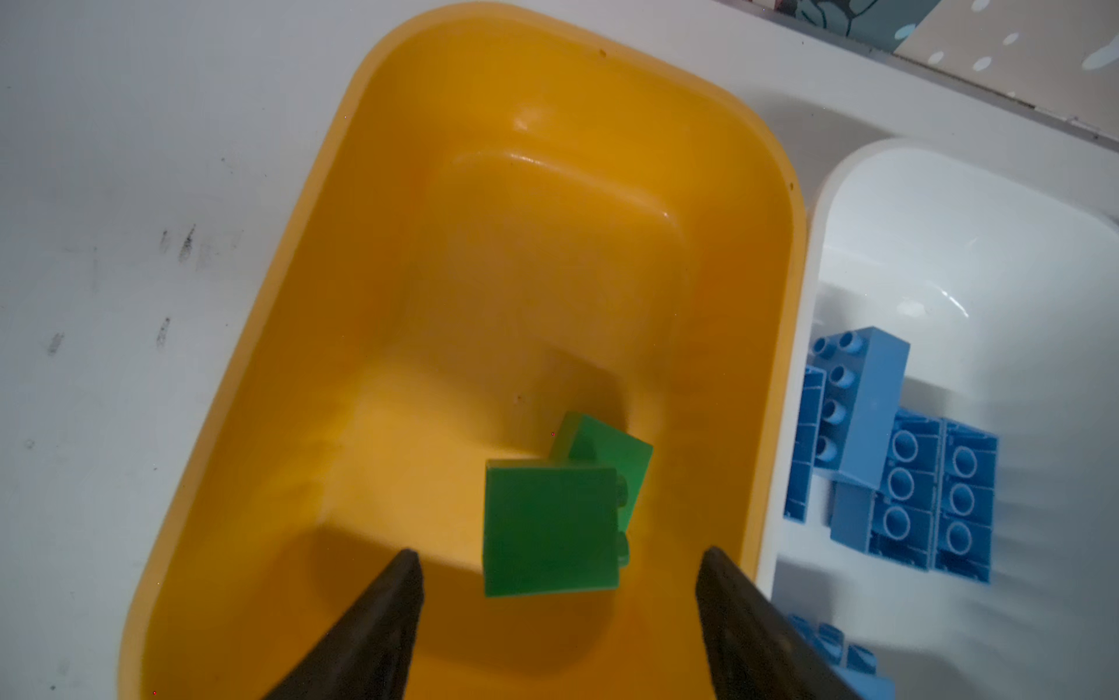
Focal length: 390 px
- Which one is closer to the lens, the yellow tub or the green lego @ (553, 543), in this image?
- the green lego
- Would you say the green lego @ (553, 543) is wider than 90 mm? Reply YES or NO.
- NO
